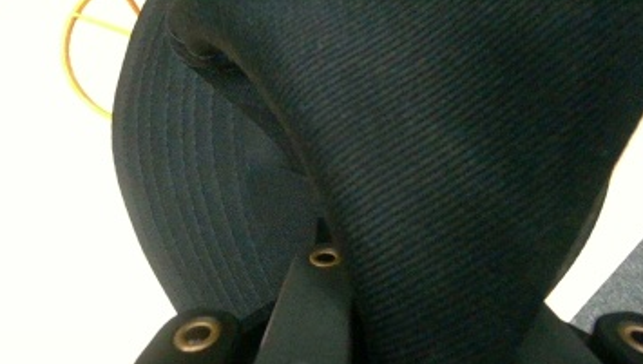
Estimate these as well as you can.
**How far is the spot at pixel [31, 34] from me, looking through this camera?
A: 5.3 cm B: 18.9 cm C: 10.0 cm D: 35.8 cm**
D

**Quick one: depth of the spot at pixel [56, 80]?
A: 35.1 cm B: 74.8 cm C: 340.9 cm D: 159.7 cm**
A

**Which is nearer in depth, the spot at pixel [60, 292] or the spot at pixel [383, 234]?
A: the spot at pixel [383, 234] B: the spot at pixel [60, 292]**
A

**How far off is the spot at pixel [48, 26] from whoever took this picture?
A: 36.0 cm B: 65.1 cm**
A

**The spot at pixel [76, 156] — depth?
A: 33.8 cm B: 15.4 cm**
A

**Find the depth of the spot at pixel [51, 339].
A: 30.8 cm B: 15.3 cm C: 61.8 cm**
A

